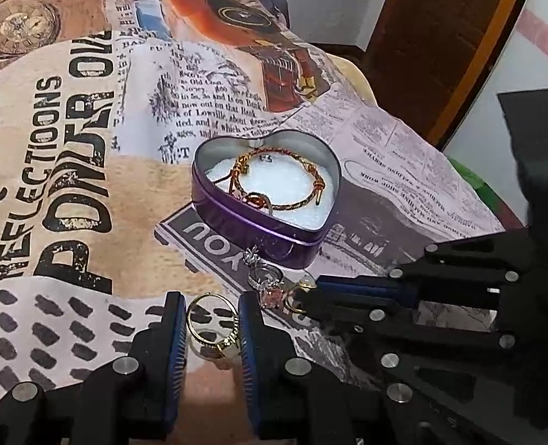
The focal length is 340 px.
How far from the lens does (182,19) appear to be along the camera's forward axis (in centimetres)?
50.4

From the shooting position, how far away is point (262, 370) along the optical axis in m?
0.08

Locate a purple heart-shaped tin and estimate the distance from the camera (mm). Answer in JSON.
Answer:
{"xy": [257, 224], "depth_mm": 190}

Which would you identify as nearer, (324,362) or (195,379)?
(195,379)

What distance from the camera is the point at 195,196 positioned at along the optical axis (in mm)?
210

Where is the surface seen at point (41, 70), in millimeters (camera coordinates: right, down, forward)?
(-196, -136, 216)

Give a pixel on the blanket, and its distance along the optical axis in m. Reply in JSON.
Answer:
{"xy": [39, 173], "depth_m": 0.182}

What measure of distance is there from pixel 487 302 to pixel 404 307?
0.04m

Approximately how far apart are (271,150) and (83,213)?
140mm

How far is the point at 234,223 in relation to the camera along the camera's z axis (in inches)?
7.76

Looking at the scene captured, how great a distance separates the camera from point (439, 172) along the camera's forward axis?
321 mm

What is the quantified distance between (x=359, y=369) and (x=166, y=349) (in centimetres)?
8.1

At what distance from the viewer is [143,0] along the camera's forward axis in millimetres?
533

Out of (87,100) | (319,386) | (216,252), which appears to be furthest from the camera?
(87,100)

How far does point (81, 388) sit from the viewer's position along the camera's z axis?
6.2cm

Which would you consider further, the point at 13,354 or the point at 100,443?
the point at 13,354

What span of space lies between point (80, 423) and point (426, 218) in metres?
0.27

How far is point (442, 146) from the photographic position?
121.1 centimetres

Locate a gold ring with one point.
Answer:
[212, 331]

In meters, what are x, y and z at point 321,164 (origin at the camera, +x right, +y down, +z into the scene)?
(0.035, -0.042, 0.238)
